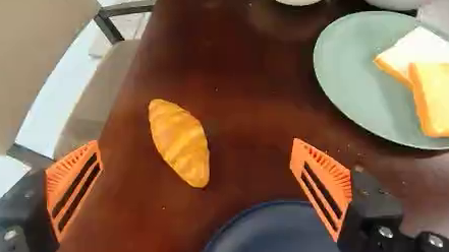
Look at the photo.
### Tell me the move, in the camera's own directions (left/right, up/down, forward/back), that brings the green plate @ (x=350, y=72) to where the golden-brown croissant @ (x=179, y=141) is. Answer in centimeters.
left: 26.6, down: 9.6 and back: 7.6

### Does the golden-brown croissant measure narrower than 20cm?
yes

